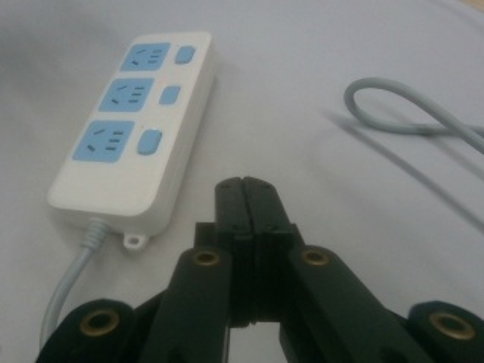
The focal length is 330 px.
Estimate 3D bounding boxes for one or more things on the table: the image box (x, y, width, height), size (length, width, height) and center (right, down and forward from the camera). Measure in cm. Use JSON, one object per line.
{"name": "white power strip", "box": [48, 32, 167, 218], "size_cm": [16.6, 7.2, 3.9], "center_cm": [-6.6, -4.0, 22.7]}

